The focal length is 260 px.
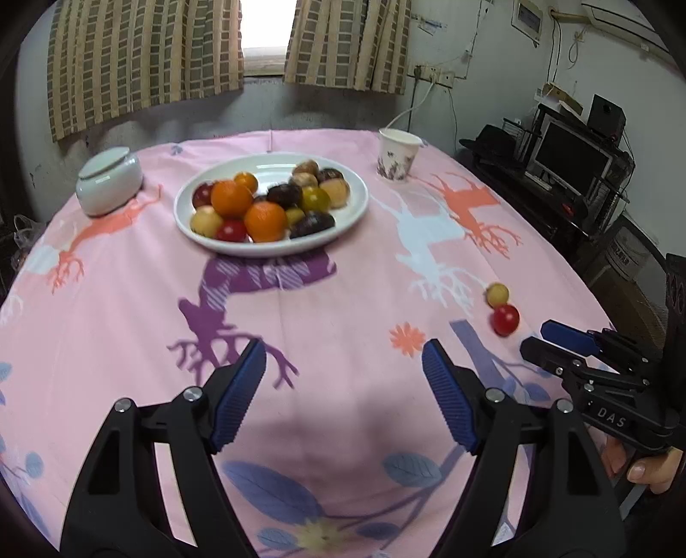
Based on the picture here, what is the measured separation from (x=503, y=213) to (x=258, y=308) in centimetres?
40.5

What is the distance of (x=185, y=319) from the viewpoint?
0.20 metres

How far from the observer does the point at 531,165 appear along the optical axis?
1.16 meters

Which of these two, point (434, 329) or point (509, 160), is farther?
point (509, 160)

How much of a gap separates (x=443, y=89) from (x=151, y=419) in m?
1.39

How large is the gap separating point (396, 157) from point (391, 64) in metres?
0.70

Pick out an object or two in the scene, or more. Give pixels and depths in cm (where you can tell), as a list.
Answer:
- lidded white jar (109,180)
- pink counter (343,301): 24.3 cm
- paper cup (397,155): 38.2 cm
- oval white plate (360,202): 32.2 cm

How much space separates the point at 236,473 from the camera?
0.12 metres

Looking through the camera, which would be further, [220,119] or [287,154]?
[220,119]

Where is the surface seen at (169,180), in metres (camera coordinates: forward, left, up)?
(0.362, 0.298, 0.157)

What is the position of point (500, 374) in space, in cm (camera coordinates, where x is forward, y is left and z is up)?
(19.8, -14.6, -9.4)

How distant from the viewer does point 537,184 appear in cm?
84.8

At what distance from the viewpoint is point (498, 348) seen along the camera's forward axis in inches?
8.62

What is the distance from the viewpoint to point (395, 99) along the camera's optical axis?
0.96m

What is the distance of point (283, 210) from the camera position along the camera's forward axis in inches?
10.58

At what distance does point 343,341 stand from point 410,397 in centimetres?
7.2

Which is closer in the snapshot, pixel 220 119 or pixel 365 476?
pixel 365 476

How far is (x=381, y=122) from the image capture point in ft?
3.38
